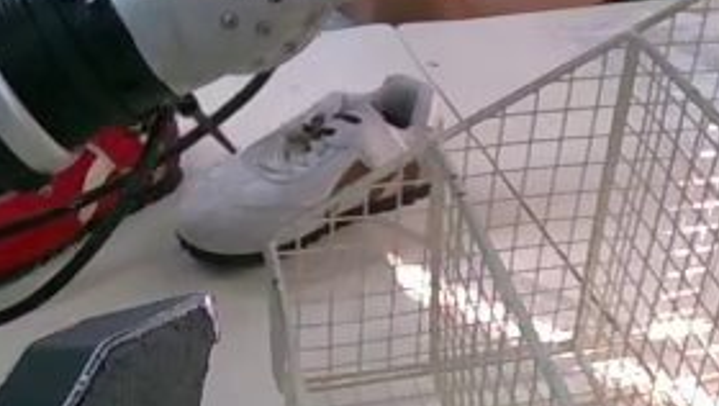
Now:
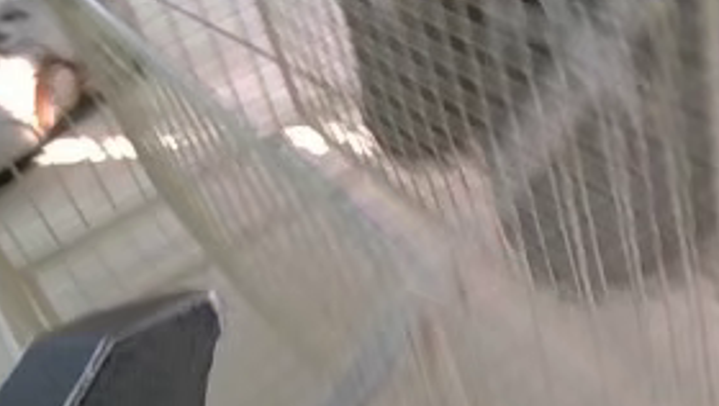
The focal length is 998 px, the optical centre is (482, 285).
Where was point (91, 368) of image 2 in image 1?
on the gripper
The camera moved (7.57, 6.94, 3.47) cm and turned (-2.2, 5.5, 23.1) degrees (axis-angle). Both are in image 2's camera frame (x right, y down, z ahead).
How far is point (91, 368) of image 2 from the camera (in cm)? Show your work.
In image 1: it moves with the camera, so can't triangulate
Estimated depth ~ 7.4 cm
